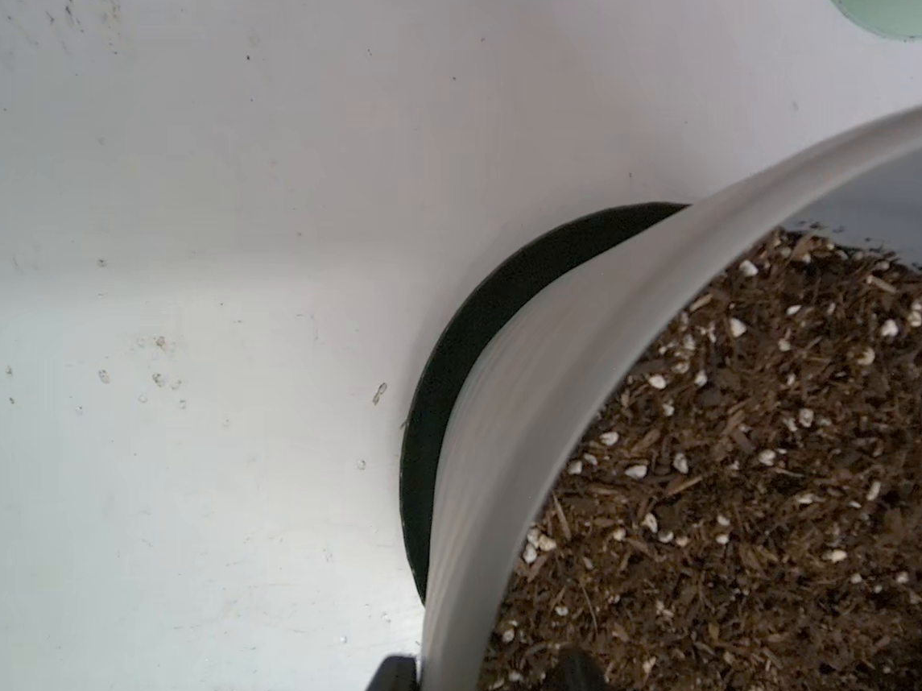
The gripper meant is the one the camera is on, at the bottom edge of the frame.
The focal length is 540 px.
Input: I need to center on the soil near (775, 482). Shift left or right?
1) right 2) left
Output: 1) right
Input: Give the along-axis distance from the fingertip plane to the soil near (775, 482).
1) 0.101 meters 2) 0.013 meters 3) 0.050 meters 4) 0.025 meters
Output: 3) 0.050 meters
